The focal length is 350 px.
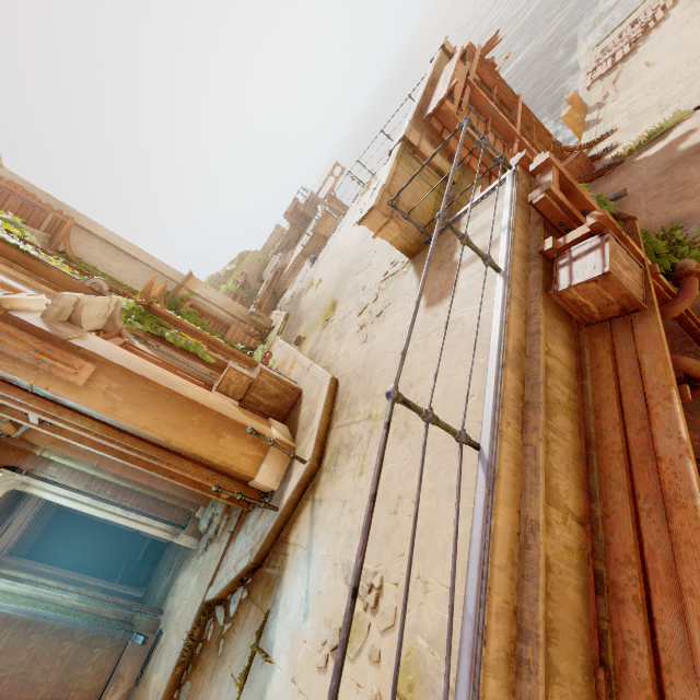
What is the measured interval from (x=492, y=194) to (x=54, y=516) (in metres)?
16.6

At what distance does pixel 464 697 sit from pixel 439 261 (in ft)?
15.8

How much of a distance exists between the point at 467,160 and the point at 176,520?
1058cm

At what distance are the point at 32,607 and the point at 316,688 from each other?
6.26 meters

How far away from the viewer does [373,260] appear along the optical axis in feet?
28.3

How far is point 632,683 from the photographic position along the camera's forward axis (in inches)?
87.1

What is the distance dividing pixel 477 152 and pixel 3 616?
1269cm

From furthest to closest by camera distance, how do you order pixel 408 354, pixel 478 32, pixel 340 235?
pixel 478 32, pixel 340 235, pixel 408 354

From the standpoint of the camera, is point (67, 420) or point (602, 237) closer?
point (602, 237)

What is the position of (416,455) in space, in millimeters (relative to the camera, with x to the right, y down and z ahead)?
(658, 1049, 3479)

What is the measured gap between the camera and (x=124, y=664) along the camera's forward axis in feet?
21.2

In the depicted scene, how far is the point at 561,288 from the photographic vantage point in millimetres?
3533

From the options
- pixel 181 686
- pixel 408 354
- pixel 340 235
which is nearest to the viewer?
pixel 408 354

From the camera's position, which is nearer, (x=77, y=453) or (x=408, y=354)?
(x=408, y=354)

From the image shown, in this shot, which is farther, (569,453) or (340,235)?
(340,235)

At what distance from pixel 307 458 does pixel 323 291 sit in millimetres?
7705

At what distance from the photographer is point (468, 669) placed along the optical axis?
203cm

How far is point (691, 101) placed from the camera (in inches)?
325

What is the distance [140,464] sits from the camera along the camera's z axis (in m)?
5.51

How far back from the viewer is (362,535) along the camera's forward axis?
1.93m

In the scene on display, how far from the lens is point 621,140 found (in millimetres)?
9789

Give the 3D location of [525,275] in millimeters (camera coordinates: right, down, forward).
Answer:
(1959, -836, 3906)

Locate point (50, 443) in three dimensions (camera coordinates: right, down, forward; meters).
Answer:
(-5.70, 1.78, 6.66)
